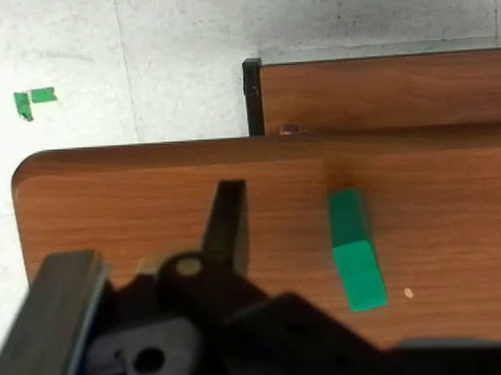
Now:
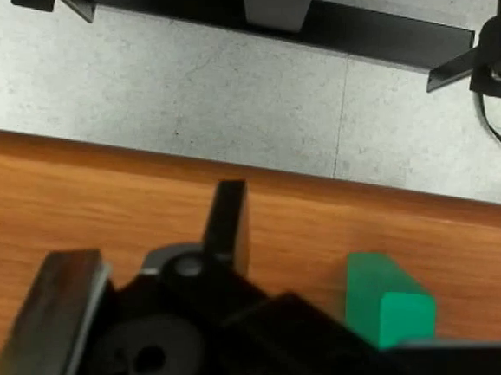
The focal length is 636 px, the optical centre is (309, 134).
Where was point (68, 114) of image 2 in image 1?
[236, 21]
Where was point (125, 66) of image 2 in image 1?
out of view
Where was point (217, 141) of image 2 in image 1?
[379, 16]
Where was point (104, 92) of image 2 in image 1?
out of view
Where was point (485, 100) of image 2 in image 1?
out of view
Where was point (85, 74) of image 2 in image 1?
out of view
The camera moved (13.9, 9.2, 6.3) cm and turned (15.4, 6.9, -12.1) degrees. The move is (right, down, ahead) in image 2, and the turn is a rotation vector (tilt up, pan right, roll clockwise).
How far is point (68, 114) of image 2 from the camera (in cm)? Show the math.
In image 1: (236, 21)
Lens distortion: small
With the camera's turn undone = (236, 21) rotated by (-15.4, -6.9, 12.1) degrees = (166, 171)
Parallax in x = 166 - 68 = 98 px
Pixels from centre = 166 - 309 = -143 px
Depth = (focal length * move right - pixels from centre * move ahead) / parallax = (636 * 13.9 - (-143) * 6.3) / 98 = (8840.4 - (-900.9)) / 98 = 9741.3 / 98 = 99.4 cm
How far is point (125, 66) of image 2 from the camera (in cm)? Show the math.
In image 1: out of view, so can't triangulate
Estimated depth: about 98.9 cm
